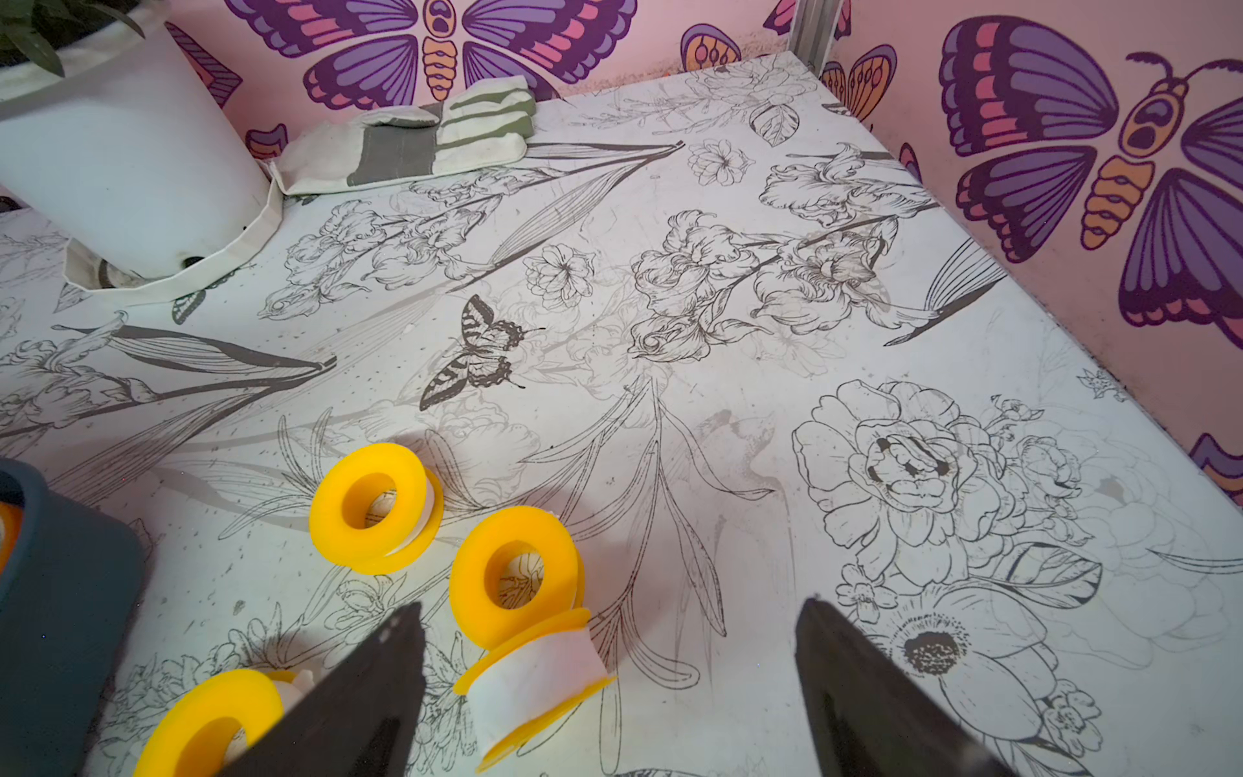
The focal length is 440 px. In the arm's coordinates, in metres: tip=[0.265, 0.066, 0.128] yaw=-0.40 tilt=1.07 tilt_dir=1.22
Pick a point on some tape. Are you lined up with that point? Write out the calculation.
Tape: at (239, 700)
Spot straight below the gripper: (637, 670)
Gap right in the picture ≈ -0.163 m
Gap up in the picture ≈ -0.012 m
Picture right, in the arm's axes = (cos(yaw), sin(yaw)) = (cos(-0.40), sin(-0.40)) = (0.921, -0.389)
Picture up, in the arm's axes = (-sin(yaw), cos(yaw)) = (0.389, 0.921)
Move = gap right × picture right + gap up × picture up = -0.163 × (0.921, -0.389) + (-0.012) × (0.389, 0.921) = (-0.155, 0.052) m
New position = tip + move = (0.265, 0.066) + (-0.155, 0.052) = (0.110, 0.118) m
Length of the move = √((-0.155)² + 0.052²) = 0.163 m
Lined up (within 0.02 m)? 0.163 ≥ 0.02, so no
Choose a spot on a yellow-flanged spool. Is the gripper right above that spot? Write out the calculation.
Yellow-flanged spool: at (382, 548)
Spot straight below the gripper: (637, 670)
Gap right in the picture ≈ -0.118 m
Gap up in the picture ≈ 0.043 m
Picture right, in the arm's axes = (cos(yaw), sin(yaw)) = (cos(-0.40), sin(-0.40)) = (0.921, -0.389)
Picture up, in the arm's axes = (-sin(yaw), cos(yaw)) = (0.389, 0.921)
Move = gap right × picture right + gap up × picture up = -0.118 × (0.921, -0.389) + 0.043 × (0.389, 0.921) = (-0.092, 0.086) m
New position = tip + move = (0.265, 0.066) + (-0.092, 0.086) = (0.173, 0.152) m
Length of the move = √((-0.092)² + 0.086²) = 0.126 m
Lined up (within 0.02 m)? 0.126 ≥ 0.02, so no
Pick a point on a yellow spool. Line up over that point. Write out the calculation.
Yellow spool: at (520, 529)
Spot straight below the gripper: (637, 670)
Gap right in the picture ≈ -0.053 m
Gap up in the picture ≈ 0.051 m
Picture right, in the arm's axes = (cos(yaw), sin(yaw)) = (cos(-0.40), sin(-0.40)) = (0.921, -0.389)
Picture up, in the arm's axes = (-sin(yaw), cos(yaw)) = (0.389, 0.921)
Move = gap right × picture right + gap up × picture up = -0.053 × (0.921, -0.389) + 0.051 × (0.389, 0.921) = (-0.029, 0.068) m
New position = tip + move = (0.265, 0.066) + (-0.029, 0.068) = (0.236, 0.134) m
Length of the move = √((-0.029)² + 0.068²) = 0.074 m
Lined up before moving (within 0.02 m)? 0.074 ≥ 0.02, so no
